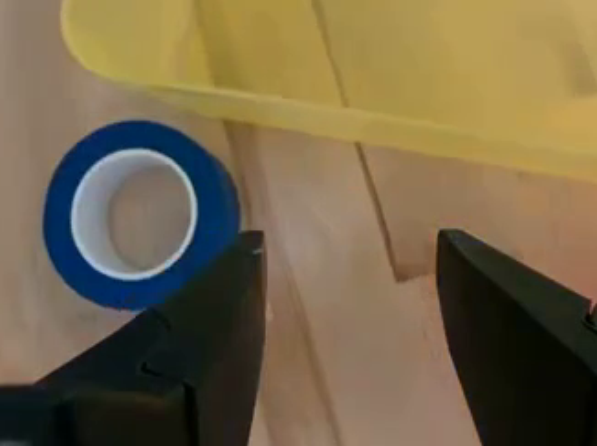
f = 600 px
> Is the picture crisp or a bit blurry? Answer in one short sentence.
The picture is a bit blurry, with soft edges and little fine detail.
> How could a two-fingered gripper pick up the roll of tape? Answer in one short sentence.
Put one finger inside the hole and the other outside, then close gently on the ring's wall.
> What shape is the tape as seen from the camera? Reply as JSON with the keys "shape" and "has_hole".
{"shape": "ring", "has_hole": true}
> For alignment with the blue-purple tape roll near (x=138, y=209), is a left correction of the hand required? Yes or no?
Yes
